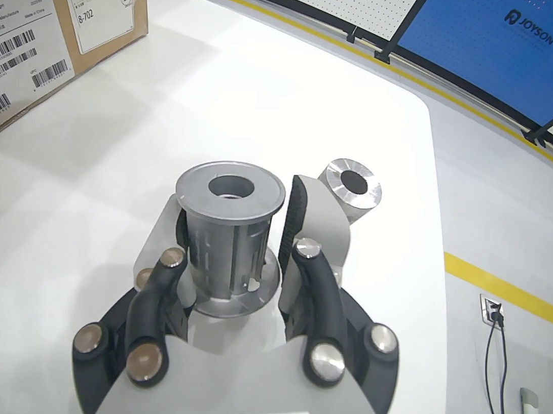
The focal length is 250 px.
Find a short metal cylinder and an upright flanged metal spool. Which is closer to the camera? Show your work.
Short metal cylinder: at (354, 188), depth ≈ 15.3 cm
Upright flanged metal spool: at (229, 231), depth ≈ 9.1 cm
Comparison: 9.1 < 15.3
Answer: upright flanged metal spool
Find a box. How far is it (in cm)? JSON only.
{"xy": [32, 18], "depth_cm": 15.6}
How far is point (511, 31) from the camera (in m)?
1.639
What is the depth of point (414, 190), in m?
0.227
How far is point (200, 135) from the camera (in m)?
0.215
